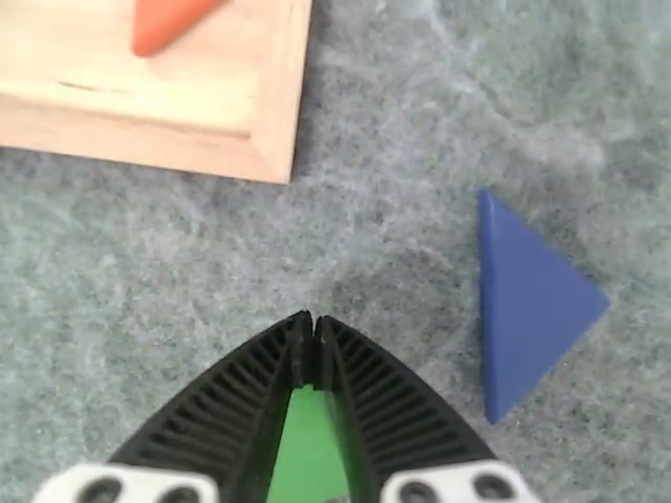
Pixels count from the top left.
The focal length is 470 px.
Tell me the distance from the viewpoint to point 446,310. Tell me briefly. From the lens, point 446,310 is about 0.140 m away.
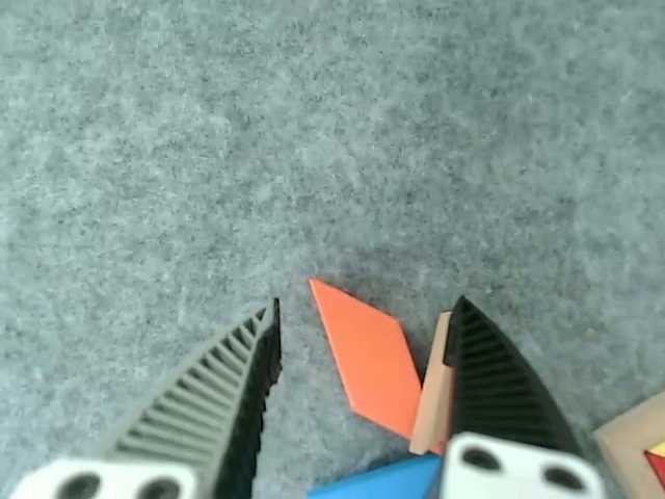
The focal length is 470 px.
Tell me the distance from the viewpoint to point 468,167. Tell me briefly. From the lens, point 468,167 is about 0.177 m away.
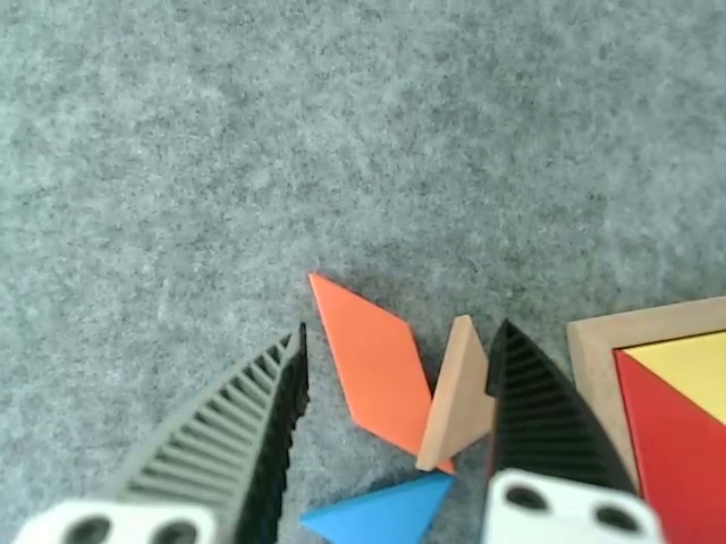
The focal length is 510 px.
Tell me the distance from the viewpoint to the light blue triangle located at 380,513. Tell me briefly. From the lens, the light blue triangle located at 380,513 is about 0.152 m away.
